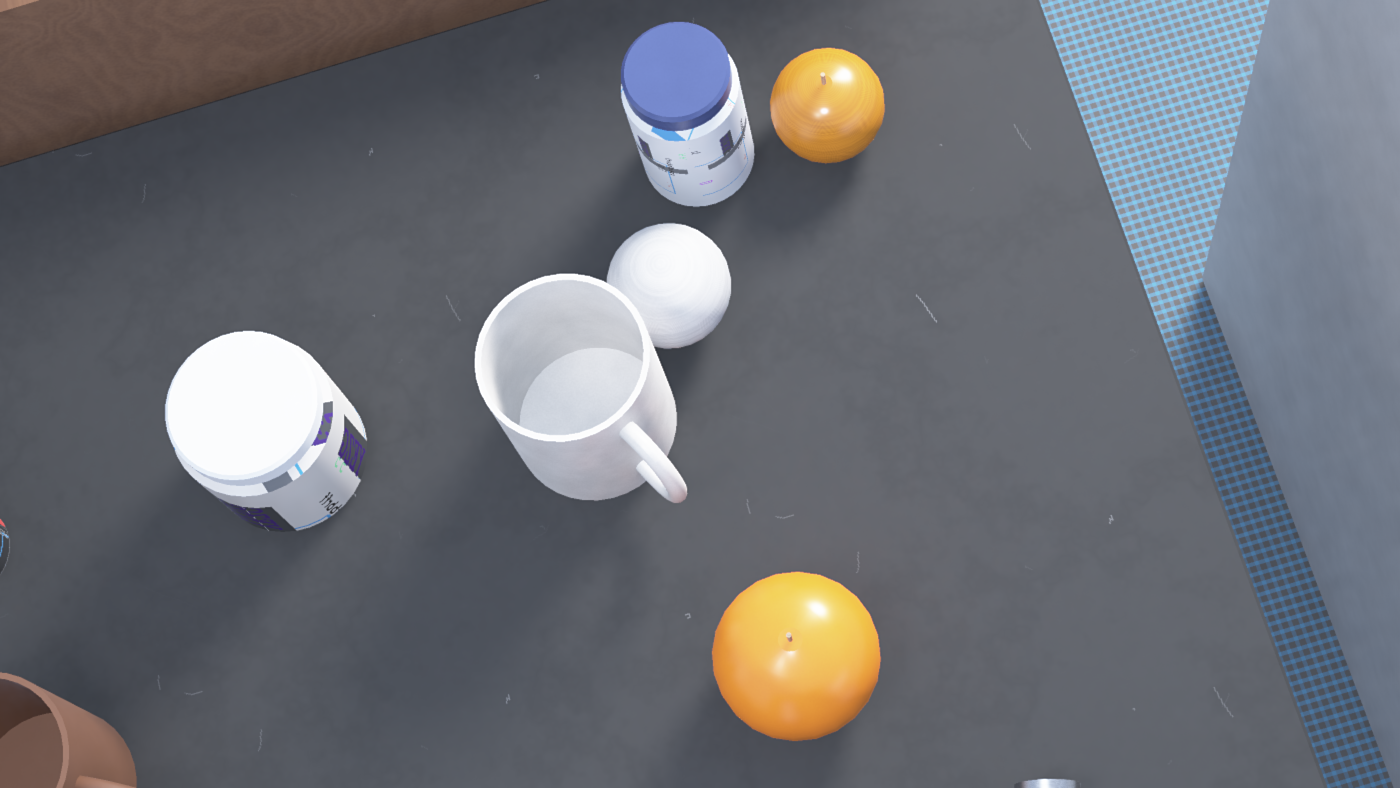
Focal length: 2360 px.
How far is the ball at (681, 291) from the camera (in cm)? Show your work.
True span ≈ 6.5 cm
Edge pixels: (638, 232), (710, 331)
Span in the image = sqrt((710 - 638)^2 + (331 - 232)^2) = 122 px
Distance from the camera = focal length * true span / span in the image = 2360 * 6.5 / 122 = 125.7 cm
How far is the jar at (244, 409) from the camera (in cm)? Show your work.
True span ≈ 11.7 cm
Edge pixels: (191, 356), (341, 506)
Span in the image = sqrt((341 - 191)^2 + (506 - 356)^2) = 212 px
Distance from the camera = focal length * true span / span in the image = 2360 * 11.7 / 212 = 130.2 cm
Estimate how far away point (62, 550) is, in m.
1.291
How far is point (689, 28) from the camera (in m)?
1.220
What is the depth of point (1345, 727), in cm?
202.7
